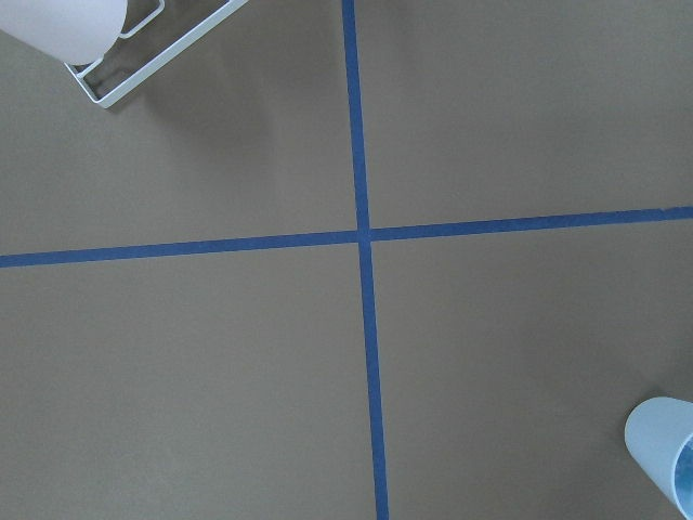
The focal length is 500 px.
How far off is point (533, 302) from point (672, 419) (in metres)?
0.13

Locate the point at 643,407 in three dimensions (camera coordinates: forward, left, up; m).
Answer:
(0.396, -0.234, -0.114)

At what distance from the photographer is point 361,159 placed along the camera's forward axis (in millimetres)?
410

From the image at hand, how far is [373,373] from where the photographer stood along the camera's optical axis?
1.358 feet

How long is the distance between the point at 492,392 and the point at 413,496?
0.11 m

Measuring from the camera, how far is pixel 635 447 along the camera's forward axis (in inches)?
14.95

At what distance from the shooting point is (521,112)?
1.323 ft

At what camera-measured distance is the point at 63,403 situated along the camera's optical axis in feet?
1.40

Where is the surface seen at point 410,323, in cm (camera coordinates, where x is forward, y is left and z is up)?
(41.1, -5.2, -4.9)

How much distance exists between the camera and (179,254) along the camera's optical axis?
41.9 centimetres

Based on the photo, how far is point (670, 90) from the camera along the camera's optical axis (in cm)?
39.7

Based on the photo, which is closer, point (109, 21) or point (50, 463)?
point (109, 21)

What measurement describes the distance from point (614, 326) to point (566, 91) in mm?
192

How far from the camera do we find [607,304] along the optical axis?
403mm

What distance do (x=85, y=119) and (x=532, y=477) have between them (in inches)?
18.61

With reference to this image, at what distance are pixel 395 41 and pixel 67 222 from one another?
31.1 centimetres

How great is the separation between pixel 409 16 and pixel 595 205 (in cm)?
21.2

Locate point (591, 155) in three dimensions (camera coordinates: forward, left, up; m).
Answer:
(0.401, -0.195, 0.086)

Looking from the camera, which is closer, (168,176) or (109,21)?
(109,21)

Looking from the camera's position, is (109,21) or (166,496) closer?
(109,21)

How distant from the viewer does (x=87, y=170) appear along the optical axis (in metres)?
0.42
